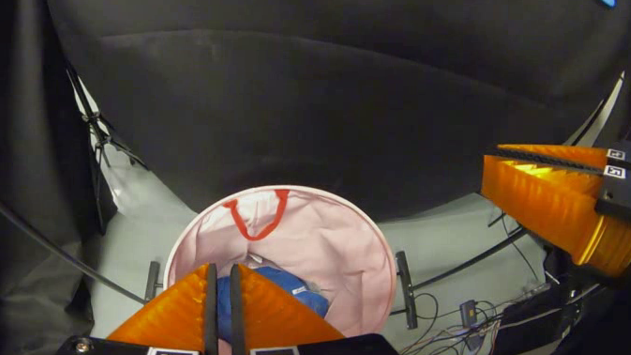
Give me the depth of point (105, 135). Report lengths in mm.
Depth: 507 millimetres.
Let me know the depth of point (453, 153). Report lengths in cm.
The camera is 60.3 centimetres from point (453, 153).
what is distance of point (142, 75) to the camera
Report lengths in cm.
I'd say 41.5 centimetres.
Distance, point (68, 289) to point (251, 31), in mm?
~734 millimetres
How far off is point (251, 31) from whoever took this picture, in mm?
About 389 millimetres from the camera.
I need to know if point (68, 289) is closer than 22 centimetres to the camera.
Nope.
